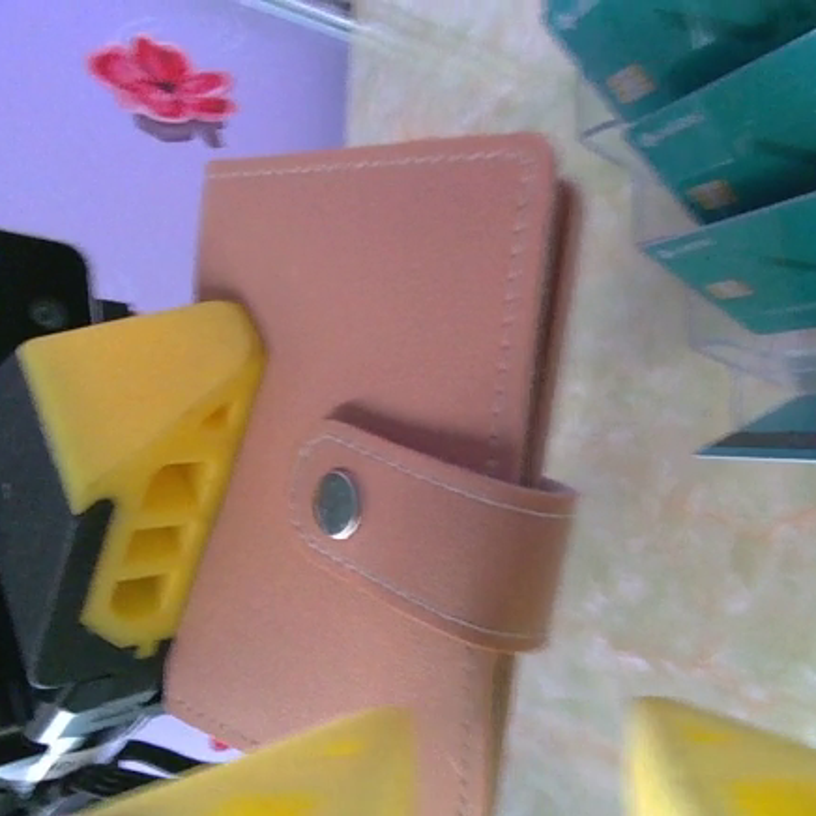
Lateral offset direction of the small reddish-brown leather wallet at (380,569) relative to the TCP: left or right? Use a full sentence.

Aligning the TCP with the small reddish-brown leather wallet at (380,569) requires a shift to the left.

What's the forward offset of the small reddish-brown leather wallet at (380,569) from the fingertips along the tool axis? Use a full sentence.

Depth-wise, along the approach, the small reddish-brown leather wallet at (380,569) lies in front of the fingers by 1.8cm.

